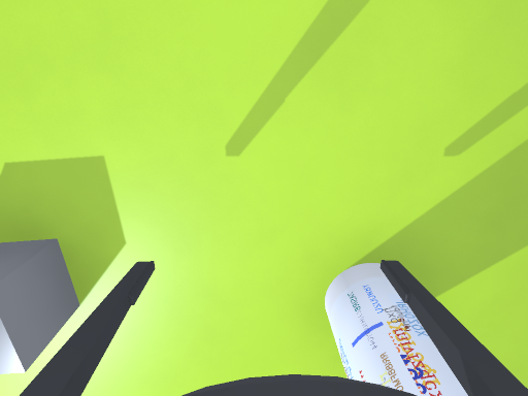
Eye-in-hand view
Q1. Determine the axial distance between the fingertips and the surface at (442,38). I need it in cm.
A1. 4.2

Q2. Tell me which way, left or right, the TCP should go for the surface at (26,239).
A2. left

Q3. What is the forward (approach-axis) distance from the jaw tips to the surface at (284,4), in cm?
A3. 4.2

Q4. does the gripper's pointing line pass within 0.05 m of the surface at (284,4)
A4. no

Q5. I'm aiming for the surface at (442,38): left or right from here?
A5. right

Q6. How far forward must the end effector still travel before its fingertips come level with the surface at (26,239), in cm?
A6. 4.2

